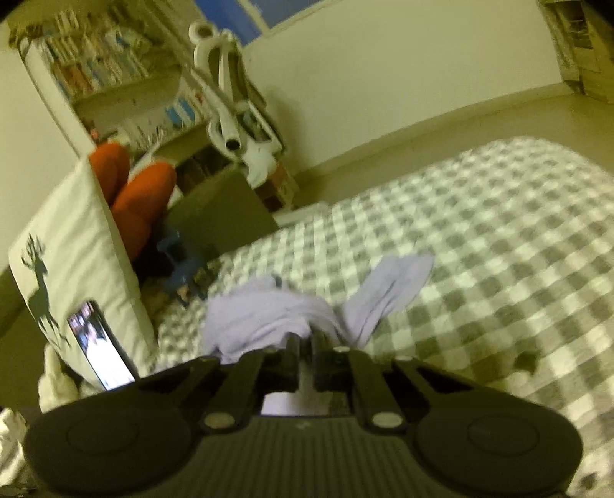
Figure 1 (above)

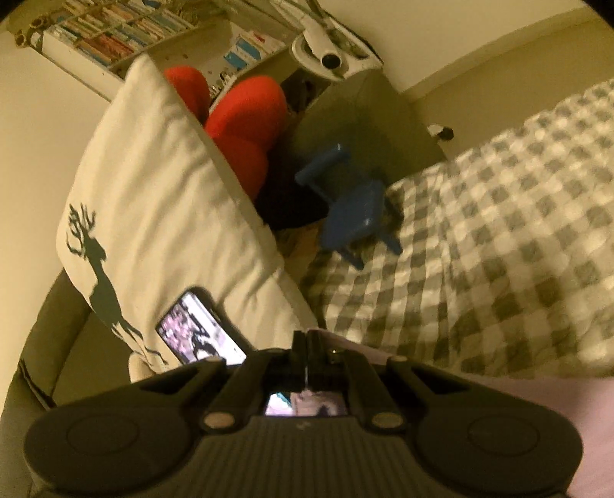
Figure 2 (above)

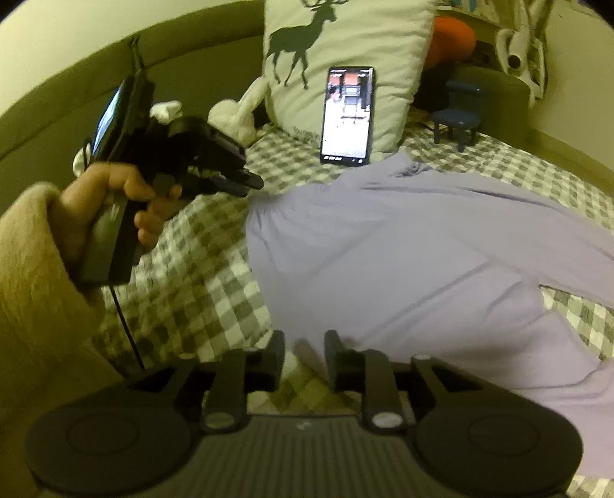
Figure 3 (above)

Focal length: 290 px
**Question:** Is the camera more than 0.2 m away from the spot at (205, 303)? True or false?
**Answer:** True.

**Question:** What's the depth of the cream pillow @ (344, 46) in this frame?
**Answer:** Roughly 0.320 m.

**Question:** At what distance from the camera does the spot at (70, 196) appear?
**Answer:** Roughly 0.143 m.

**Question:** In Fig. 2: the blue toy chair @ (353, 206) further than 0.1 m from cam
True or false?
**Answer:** True.

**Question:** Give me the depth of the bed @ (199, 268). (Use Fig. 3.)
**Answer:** Roughly 0.277 m.

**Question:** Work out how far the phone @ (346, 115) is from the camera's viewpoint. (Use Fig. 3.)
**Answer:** Roughly 0.354 m.

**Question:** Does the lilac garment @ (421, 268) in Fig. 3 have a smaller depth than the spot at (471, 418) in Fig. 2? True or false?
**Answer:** False.

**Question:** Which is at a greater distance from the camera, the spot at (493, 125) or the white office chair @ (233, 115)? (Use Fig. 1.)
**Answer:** The spot at (493, 125).

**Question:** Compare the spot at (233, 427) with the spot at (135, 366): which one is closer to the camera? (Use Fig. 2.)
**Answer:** The spot at (233, 427).

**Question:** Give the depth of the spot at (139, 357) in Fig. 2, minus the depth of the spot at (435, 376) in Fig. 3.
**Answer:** 0.271 m.

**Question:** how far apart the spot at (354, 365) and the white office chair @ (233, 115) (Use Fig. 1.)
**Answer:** Roughly 0.919 m.

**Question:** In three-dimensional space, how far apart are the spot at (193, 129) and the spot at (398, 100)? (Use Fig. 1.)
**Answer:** Roughly 1.166 m.

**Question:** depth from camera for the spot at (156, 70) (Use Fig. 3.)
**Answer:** Roughly 0.498 m.

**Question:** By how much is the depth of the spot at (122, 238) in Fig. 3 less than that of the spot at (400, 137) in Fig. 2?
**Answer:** 0.134 m.

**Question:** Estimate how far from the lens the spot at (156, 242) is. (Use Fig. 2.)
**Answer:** Roughly 0.214 m.

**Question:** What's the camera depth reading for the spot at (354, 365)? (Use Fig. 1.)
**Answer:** Roughly 0.082 m.

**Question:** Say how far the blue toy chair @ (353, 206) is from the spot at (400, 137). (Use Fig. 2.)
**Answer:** Roughly 0.129 m.

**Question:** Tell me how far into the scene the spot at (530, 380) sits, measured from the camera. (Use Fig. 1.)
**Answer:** Roughly 0.106 m.

